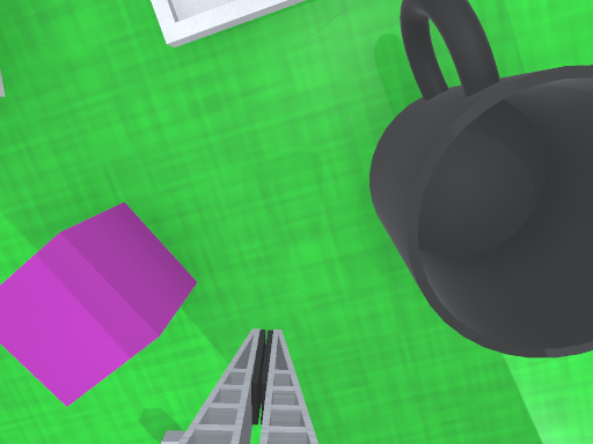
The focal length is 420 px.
Estimate the distance from the camera to the mug at <492, 190>. I need it in mm.
190 mm
Is the cube at <90, 301> in excess of 200 mm from the lens? Reply YES or NO.
NO
Quick check: how far is the mug at <492, 190> from point <276, 39>? I need it in mm.
117 mm
What's the camera depth reading for point <225, 226>? I need it in mm.
204 mm
In this photo, does point <263, 8> lie less than 70 mm from the point the shot was taken from? Reply YES or NO.
NO
Depth estimate for point <469, 200>, please. I need it in mm.
192 mm
Estimate depth: point <276, 39>. I need it in mm.
182 mm
